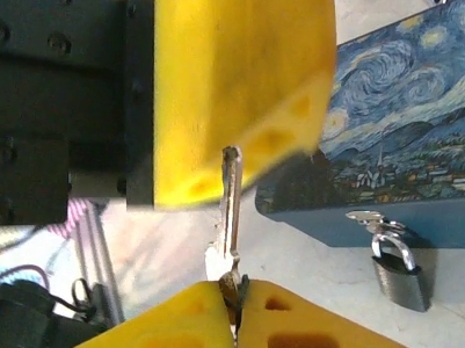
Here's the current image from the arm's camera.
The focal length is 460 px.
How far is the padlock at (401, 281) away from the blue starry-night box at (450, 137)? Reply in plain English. Straight line: 9.1 cm.
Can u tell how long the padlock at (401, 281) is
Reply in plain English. My estimate is 5.3 cm.
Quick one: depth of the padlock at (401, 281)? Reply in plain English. Depth: 26.0 cm.
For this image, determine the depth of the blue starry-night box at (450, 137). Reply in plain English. I'd estimate 22.2 cm.
